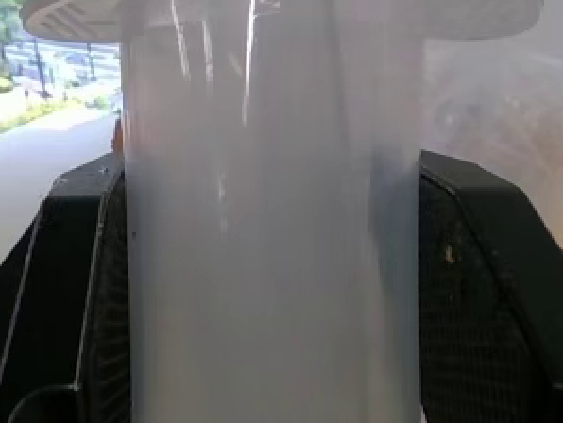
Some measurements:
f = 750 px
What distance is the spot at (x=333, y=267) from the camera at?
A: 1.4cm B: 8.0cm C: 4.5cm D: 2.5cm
B
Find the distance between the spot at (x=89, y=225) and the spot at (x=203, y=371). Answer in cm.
2.0cm
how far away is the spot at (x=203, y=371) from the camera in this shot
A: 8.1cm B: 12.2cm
A
